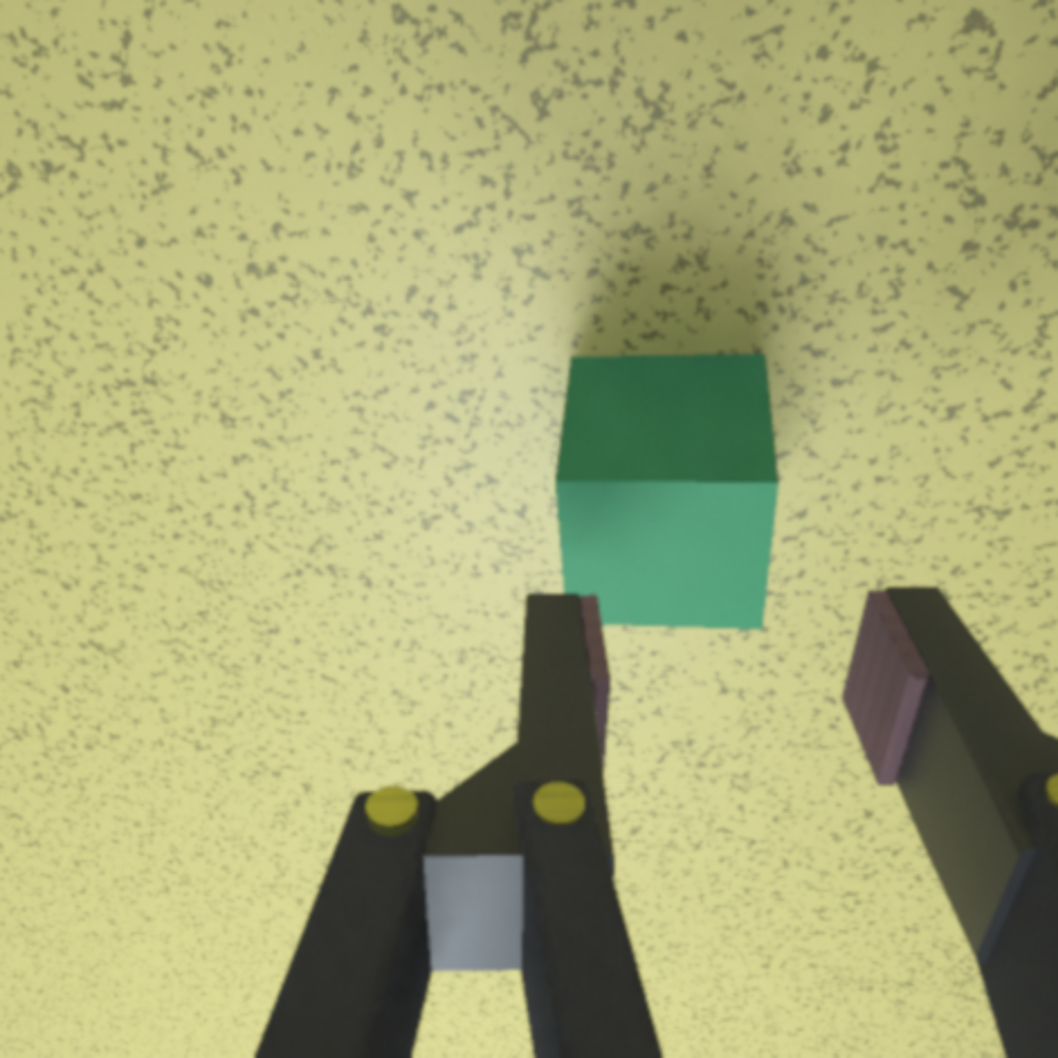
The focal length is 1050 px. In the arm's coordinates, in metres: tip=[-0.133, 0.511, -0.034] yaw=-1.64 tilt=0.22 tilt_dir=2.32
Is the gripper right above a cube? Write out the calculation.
Cube: at (668, 488)
Going straight down, the gripper lands at: (720, 569)
Error right in the image ≈ -0.009 m
Error up in the image ≈ 0.013 m
Image right, in the arm's axes = (cos(yaw), sin(yaw)) = (cos(-1.64), sin(-1.64)) = (-0.069, -0.998)
Image up, in the arm's axes = (-sin(yaw), cos(yaw)) = (0.998, -0.069)
Move = error right × image right + error up × image up = -0.009 × (-0.069, -0.998) + 0.013 × (0.998, -0.069) = (0.014, 0.008) m
Target = tip + move = (-0.133, 0.511) + (0.014, 0.008) = (-0.119, 0.519) m
Distance to move = √(0.014² + 0.008²) = 0.016 m
Lined up (within 0.02 m)? 0.016 < 0.02, so yes
